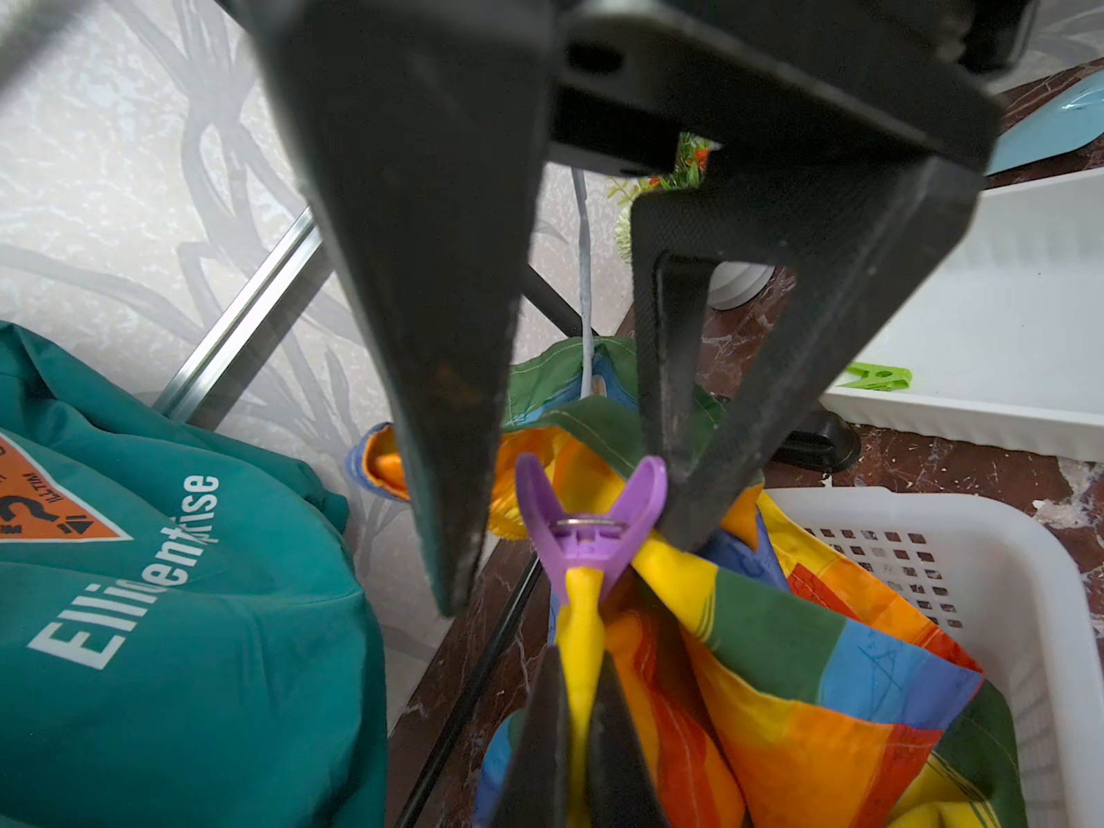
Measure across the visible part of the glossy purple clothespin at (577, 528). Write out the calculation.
Real size ≈ 2.6 cm
Opposite edges: (527, 528), (650, 530)
Size in pixels = sqrt((650 - 527)^2 + (530 - 528)^2) = 123 px
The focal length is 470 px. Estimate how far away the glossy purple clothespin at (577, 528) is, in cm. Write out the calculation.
Distance = focal length * real size / size in pixels = 470 * 2.6 / 123 = 9.9 cm
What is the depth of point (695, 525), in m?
0.100
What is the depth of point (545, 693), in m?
0.080
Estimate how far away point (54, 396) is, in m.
0.326
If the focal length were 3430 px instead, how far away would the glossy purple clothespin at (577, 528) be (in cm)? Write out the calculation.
Distance = focal length * real size / size in pixels = 3430 * 2.6 / 123 = 72.5 cm
